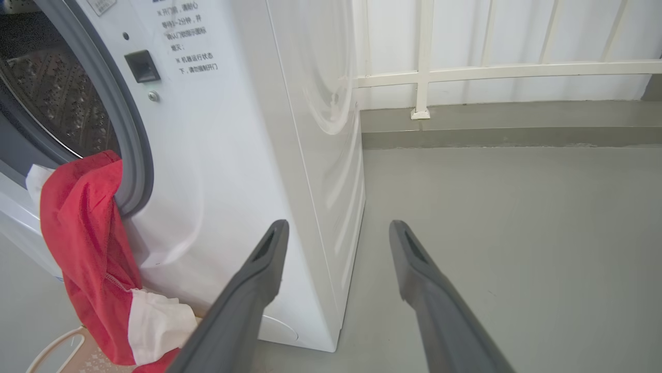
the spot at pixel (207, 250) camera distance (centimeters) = 30.7
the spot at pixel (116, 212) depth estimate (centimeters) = 31.8
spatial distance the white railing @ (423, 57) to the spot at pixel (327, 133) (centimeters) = 82.5
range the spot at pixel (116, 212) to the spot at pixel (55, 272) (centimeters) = 34.1
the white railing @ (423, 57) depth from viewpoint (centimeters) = 93.9
